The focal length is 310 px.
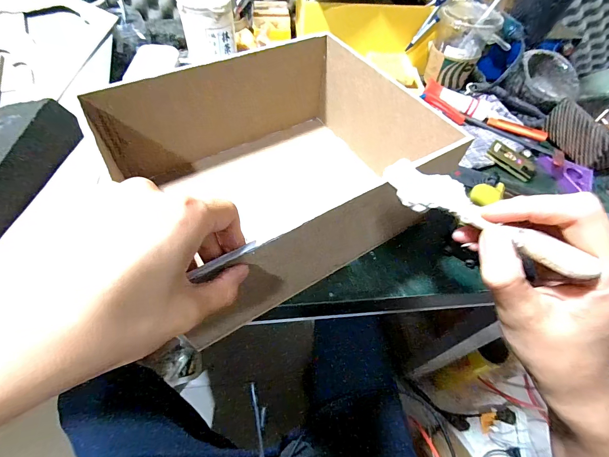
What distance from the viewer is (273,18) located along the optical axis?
22.30 inches

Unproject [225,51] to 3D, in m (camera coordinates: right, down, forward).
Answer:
(-0.118, -0.264, 0.460)

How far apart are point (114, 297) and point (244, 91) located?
0.36 meters

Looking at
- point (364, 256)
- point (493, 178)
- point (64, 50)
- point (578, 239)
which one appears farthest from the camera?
point (64, 50)

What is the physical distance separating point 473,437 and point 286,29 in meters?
1.14

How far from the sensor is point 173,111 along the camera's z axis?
0.37 meters

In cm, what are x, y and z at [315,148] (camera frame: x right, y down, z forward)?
(1.6, -11.6, 44.9)

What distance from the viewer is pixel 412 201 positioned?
8.72 inches

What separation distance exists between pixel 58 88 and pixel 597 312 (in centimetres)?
63.2

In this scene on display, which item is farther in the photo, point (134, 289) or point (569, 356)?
point (569, 356)

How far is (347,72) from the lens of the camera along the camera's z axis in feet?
1.24

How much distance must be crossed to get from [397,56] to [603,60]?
0.66m

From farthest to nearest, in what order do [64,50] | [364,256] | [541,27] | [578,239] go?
[541,27] > [64,50] > [364,256] > [578,239]

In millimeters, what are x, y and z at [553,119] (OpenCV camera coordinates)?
(385, -169, 475)

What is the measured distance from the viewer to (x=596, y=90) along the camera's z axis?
75.0cm

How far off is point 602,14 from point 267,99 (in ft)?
2.66

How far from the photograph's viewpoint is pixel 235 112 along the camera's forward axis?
1.386 ft

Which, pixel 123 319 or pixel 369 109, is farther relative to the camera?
pixel 369 109

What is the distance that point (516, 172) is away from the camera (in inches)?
17.26

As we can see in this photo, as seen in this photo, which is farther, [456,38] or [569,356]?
[456,38]

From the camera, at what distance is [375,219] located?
0.965 ft

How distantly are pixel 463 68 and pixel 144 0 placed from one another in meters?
0.58

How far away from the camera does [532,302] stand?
174mm
